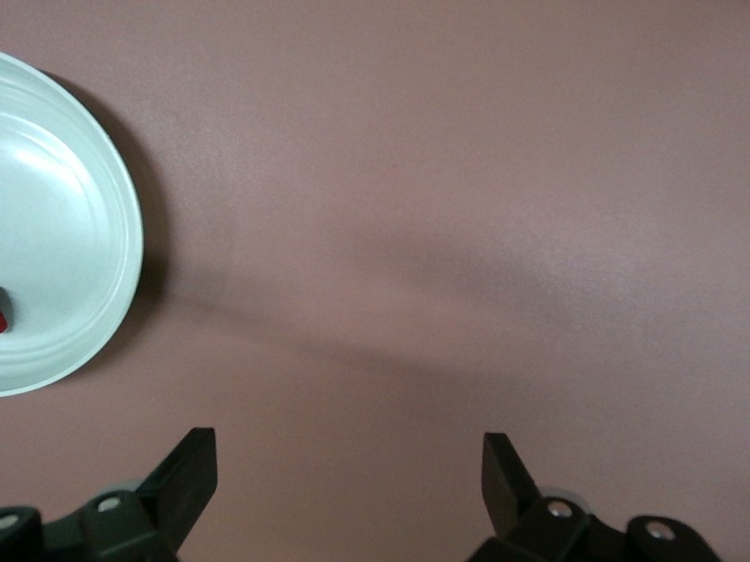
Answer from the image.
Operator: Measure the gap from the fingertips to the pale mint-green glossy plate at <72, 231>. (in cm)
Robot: Something like 23.0 centimetres.
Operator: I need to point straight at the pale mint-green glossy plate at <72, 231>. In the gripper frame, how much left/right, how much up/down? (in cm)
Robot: You'd move 17.7 centimetres left and 8.6 centimetres up.
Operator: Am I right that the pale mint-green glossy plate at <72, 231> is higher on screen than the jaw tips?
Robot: Yes.
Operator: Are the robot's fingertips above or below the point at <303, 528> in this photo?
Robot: In the photo, the robot's fingertips are above the point at <303, 528>.
